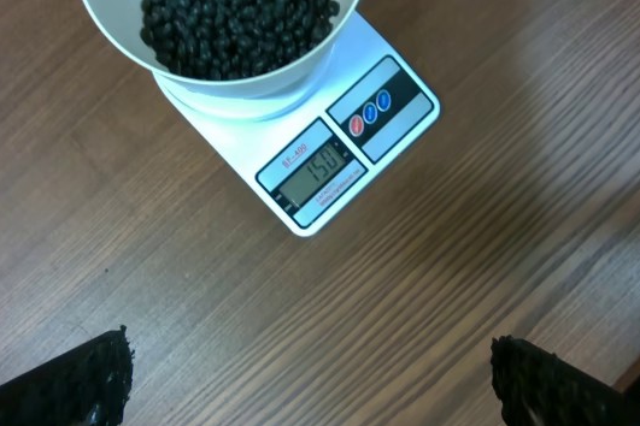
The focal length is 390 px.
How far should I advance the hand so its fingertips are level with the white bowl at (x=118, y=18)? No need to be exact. The white bowl at (x=118, y=18) is 19 centimeters ahead.
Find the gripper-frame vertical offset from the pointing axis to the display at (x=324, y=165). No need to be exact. It's 2 centimeters down in the gripper's frame.
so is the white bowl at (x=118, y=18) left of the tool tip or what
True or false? true
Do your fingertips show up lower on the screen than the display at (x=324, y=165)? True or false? True.
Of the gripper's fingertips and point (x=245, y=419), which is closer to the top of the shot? The gripper's fingertips are nearer the top of the shot than point (x=245, y=419).
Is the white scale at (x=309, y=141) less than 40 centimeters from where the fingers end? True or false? true
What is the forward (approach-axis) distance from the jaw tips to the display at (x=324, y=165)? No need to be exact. About 21 centimeters.
